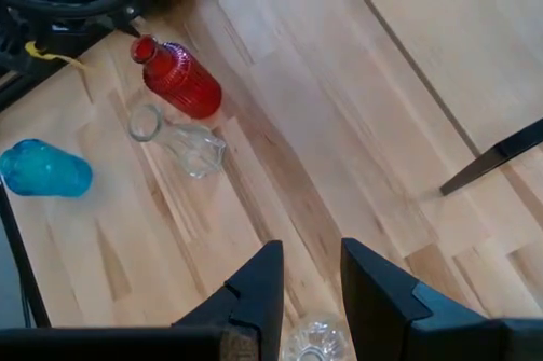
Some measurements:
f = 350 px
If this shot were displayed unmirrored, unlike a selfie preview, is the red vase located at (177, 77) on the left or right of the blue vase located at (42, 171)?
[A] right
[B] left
A
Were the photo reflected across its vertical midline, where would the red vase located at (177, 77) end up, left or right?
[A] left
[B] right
B
